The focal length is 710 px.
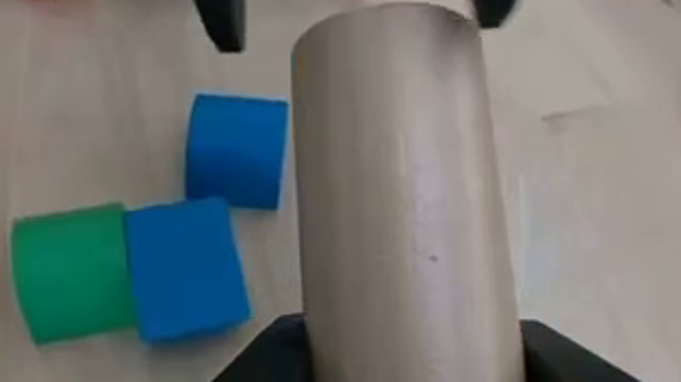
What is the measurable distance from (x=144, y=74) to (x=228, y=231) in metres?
0.087

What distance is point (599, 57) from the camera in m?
0.285

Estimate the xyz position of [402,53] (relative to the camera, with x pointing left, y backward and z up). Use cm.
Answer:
(-0.9, -10.0, 1.9)

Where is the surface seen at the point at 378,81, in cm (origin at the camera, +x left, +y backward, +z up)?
(-0.5, -9.9, 1.5)

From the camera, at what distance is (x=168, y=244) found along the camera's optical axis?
0.194m

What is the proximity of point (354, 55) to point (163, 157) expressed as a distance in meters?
0.149

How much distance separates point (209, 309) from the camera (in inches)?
7.34

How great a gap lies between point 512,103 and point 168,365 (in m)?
0.156

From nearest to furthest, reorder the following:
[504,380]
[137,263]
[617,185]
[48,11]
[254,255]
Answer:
[504,380], [137,263], [254,255], [617,185], [48,11]

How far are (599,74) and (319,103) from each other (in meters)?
0.209

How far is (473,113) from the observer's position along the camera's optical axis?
102 millimetres

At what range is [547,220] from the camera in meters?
0.237

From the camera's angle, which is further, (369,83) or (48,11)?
(48,11)

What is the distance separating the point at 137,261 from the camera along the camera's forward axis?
7.50 inches

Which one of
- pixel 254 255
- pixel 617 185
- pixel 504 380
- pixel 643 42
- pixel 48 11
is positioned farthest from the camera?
pixel 643 42

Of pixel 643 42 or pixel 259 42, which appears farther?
pixel 643 42

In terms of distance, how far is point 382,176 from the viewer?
9.4 cm

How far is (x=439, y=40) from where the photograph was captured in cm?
10.3

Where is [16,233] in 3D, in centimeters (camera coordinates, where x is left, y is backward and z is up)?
(8.9, -19.3, -1.2)

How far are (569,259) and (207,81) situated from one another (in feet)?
0.462

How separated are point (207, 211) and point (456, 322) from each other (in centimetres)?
12.6

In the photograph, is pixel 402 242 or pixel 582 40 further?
pixel 582 40

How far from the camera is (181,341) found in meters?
0.201
